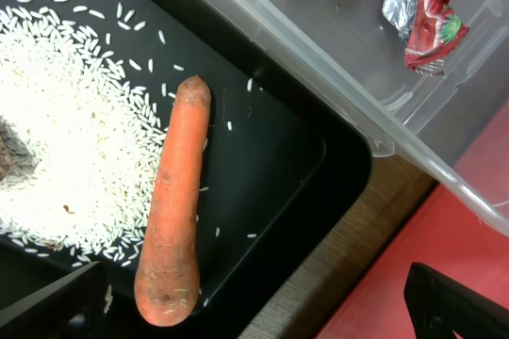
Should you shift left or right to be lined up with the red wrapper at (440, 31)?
I'm going with right.
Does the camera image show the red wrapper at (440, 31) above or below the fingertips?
In the camera image, the red wrapper at (440, 31) is above the fingertips.
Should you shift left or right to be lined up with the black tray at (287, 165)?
I'm going with right.
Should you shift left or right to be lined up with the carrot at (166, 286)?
I'm going with left.
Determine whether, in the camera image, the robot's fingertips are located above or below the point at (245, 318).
The robot's fingertips appear above the point at (245, 318) in the camera image.
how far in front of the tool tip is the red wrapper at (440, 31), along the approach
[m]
Roughly 0.102 m ahead of the tips.
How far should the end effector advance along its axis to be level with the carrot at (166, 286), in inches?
2.1 in.
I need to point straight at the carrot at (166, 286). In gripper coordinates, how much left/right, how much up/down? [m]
You'd move 0.052 m left and 0.061 m down.
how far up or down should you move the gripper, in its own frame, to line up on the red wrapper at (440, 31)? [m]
It's 0.068 m up.
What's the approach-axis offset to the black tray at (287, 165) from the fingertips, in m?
Around 0.108 m forward.
